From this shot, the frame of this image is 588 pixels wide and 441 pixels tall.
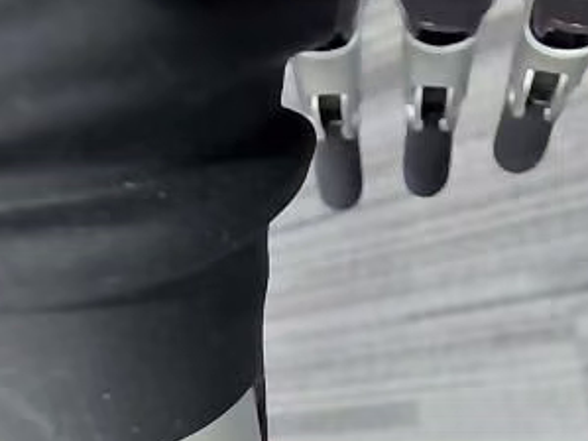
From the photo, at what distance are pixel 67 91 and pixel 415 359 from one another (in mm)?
625

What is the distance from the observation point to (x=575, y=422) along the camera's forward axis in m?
0.521

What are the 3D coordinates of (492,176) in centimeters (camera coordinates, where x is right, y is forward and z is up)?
(20.3, 58.3, 4.8)

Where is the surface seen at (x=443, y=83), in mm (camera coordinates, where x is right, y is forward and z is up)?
(39, 153, 36)

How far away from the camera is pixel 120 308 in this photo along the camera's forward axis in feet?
0.207

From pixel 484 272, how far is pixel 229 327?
1.816 feet

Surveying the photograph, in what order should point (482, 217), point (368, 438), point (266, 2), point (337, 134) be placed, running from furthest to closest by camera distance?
point (368, 438) > point (482, 217) > point (337, 134) > point (266, 2)

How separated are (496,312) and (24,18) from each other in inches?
22.98

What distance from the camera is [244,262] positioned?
7.1cm

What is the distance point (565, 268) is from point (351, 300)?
0.257 metres

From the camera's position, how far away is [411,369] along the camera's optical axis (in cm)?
63.8

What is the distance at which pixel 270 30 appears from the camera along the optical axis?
0.180ft

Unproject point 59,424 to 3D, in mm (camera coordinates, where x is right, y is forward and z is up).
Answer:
(-24, 68, -22)

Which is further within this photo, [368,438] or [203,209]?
[368,438]

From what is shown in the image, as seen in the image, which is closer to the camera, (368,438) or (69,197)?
(69,197)

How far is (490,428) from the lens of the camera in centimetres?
57.6

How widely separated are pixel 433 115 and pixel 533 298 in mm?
444

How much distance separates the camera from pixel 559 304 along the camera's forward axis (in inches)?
21.01

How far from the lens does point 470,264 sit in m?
0.596

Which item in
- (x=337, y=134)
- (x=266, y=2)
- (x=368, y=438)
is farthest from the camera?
(x=368, y=438)

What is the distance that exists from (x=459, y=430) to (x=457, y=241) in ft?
0.666

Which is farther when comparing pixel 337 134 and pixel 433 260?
pixel 433 260

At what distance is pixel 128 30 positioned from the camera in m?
0.048
